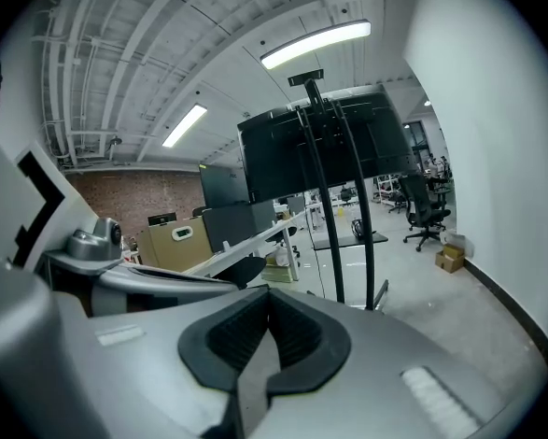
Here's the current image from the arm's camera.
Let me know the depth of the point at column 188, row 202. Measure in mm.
I'd say 3476 millimetres.

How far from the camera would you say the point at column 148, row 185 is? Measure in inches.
It's 102 inches away.

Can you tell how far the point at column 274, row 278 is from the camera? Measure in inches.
Somewhere near 66 inches.

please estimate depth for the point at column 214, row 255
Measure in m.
Maybe 0.69 metres.

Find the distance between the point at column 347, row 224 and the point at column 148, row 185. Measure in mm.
The distance is about 5090 millimetres.

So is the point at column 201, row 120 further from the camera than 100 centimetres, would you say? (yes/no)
Yes.

